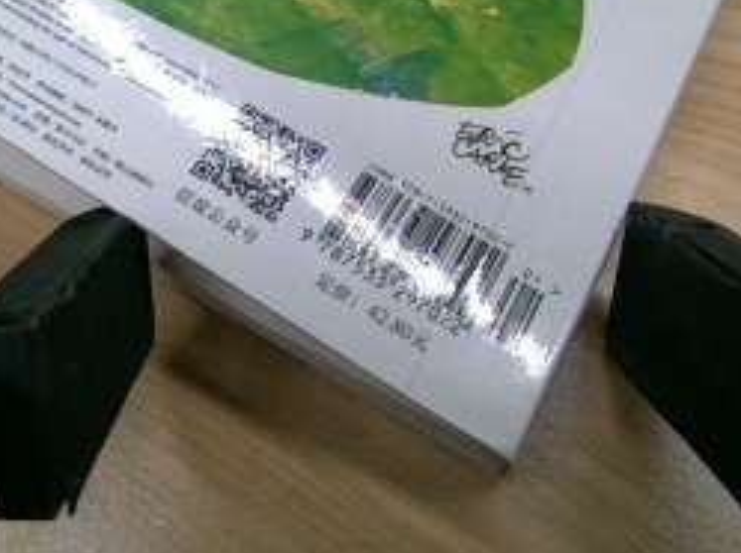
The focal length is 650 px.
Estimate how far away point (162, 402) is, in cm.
10.2
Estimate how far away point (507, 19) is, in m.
0.10
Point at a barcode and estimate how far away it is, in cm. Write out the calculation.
Position in the image: (403, 239)
Edges: (339, 202), (538, 310)
Span in the image = sqrt((538 - 339)^2 + (310 - 202)^2) = 226 px
Actual span: about 2.9 cm
Depth = focal length * actual span / span in the image = 650 * 2.9 / 226 = 8.3 cm
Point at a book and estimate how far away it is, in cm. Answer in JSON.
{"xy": [337, 63], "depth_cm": 9.4}
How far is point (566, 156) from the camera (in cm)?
9.0
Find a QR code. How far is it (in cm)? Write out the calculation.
Position in the image: (260, 165)
Edges: (235, 197), (280, 124)
Span in the image = sqrt((280 - 235)^2 + (197 - 124)^2) = 86 px
Actual span: about 1.3 cm
Depth = focal length * actual span / span in the image = 650 * 1.3 / 86 = 9.8 cm
